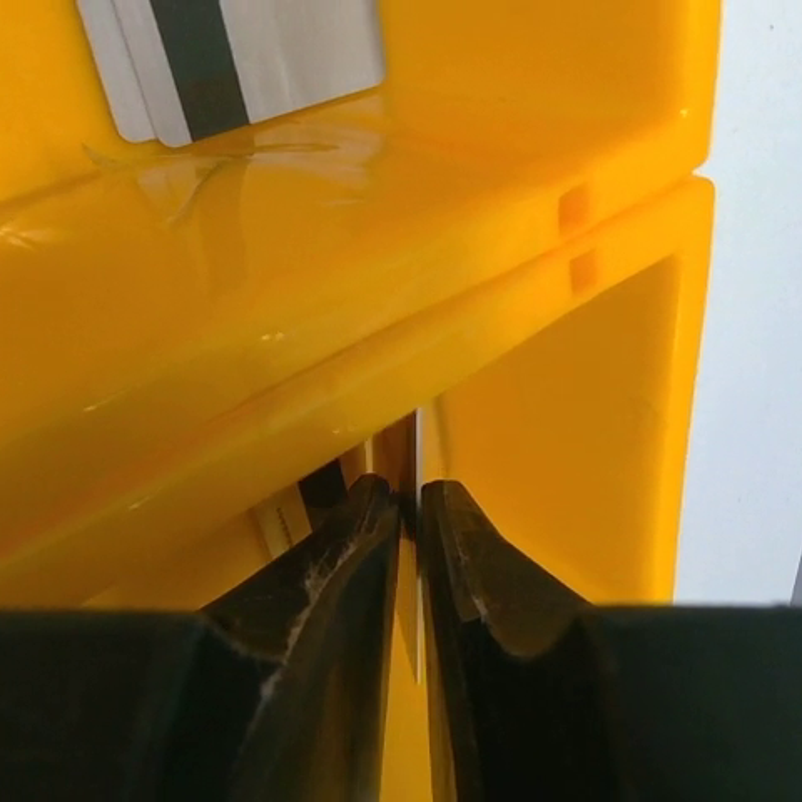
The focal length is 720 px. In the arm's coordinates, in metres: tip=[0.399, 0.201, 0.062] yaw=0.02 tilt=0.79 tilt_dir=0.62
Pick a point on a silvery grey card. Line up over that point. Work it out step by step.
Silvery grey card: at (226, 57)
Going straight down, the gripper lands at: (294, 408)
Error right in the image ≈ -0.010 m
Error up in the image ≈ 0.080 m
Image right, in the arm's axes = (cos(yaw), sin(yaw)) = (cos(0.02), sin(0.02)) = (1.000, 0.020)
Image up, in the arm's axes = (-sin(yaw), cos(yaw)) = (-0.020, 1.000)
Move = error right × image right + error up × image up = -0.010 × (1.000, 0.020) + 0.080 × (-0.020, 1.000) = (-0.012, 0.080) m
New position = tip + move = (0.399, 0.201) + (-0.012, 0.080) = (0.387, 0.281) m
Length of the move = √((-0.012)² + 0.080²) = 0.081 m
Lined up to begin with (within 0.02 m)? 0.081 ≥ 0.02, so no
